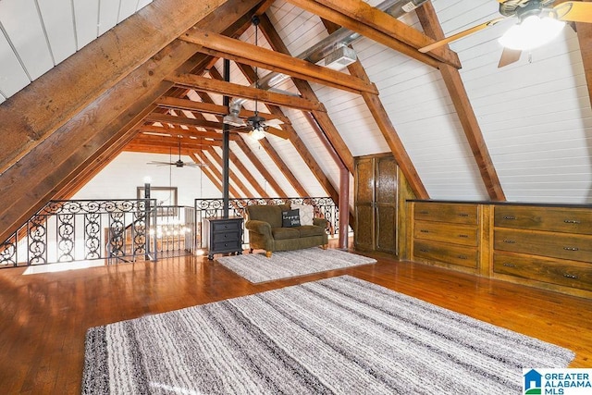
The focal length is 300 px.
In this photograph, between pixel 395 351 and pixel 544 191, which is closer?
pixel 395 351

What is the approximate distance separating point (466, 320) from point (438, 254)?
2151 mm

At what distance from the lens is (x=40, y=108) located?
3.96 feet

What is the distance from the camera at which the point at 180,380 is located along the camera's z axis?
72.4 inches

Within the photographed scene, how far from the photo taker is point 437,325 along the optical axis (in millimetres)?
2600

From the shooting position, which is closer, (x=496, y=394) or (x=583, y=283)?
(x=496, y=394)

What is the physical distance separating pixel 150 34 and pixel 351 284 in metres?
3.27

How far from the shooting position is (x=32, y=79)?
1.19 m

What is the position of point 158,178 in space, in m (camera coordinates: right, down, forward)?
(-4.86, -0.65, 10.61)

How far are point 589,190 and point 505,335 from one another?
236 centimetres

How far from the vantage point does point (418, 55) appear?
3.19 meters

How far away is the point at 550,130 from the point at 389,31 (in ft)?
6.94

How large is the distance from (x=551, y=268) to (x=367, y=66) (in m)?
3.42

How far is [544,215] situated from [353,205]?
3.15 m

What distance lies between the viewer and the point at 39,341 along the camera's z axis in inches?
93.0

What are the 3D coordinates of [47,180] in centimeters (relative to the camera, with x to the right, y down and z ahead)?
(-262, -18, 317)

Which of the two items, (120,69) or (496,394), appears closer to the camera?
(120,69)

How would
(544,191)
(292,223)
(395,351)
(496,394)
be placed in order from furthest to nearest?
(292,223) > (544,191) > (395,351) > (496,394)

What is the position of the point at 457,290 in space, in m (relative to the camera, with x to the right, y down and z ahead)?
(1.96, 1.12, 3.64)

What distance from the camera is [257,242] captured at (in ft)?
17.6

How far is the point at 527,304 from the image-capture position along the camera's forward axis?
3.15 m

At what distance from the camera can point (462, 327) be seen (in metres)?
2.54

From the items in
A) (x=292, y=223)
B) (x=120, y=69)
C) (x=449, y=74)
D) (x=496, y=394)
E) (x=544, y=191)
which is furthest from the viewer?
(x=292, y=223)
